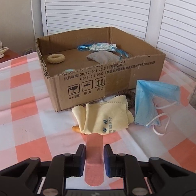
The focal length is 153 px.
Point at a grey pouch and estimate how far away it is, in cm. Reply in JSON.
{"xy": [101, 57], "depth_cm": 35.7}
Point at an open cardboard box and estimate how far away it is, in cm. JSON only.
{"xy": [102, 82], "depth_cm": 27.1}
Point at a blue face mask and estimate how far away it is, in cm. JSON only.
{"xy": [151, 101], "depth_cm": 26.7}
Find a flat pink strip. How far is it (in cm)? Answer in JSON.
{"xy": [94, 156], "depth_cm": 12.0}
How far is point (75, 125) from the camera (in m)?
0.259
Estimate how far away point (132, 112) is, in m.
0.279
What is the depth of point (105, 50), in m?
0.415
